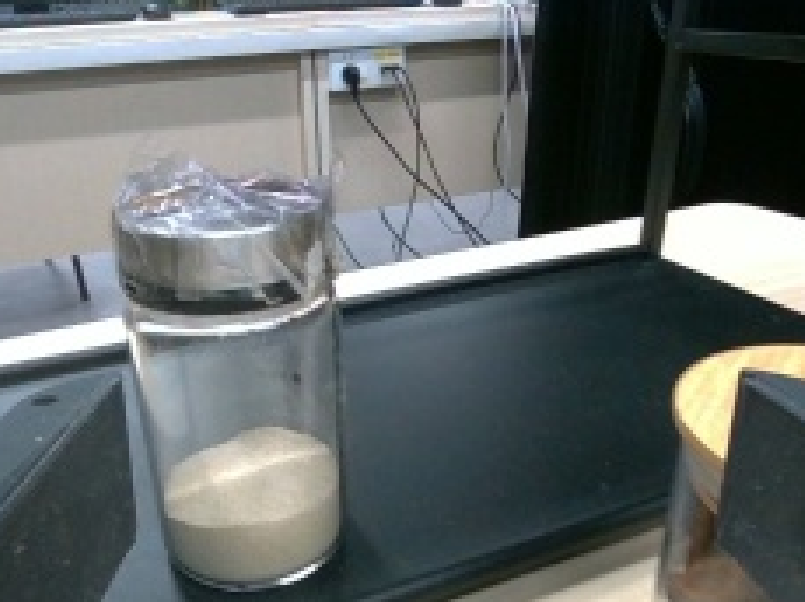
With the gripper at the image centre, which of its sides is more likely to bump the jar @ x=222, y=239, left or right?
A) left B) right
A)
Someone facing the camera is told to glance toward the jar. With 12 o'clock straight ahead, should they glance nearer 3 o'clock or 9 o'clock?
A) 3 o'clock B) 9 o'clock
A)
